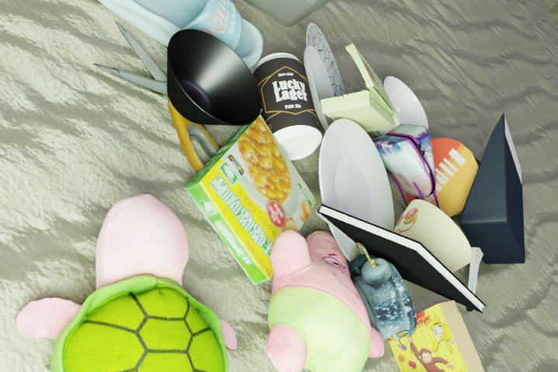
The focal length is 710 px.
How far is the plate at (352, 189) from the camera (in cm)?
94.7
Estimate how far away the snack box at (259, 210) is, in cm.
79.9
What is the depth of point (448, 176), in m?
1.087
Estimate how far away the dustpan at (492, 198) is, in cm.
111.8
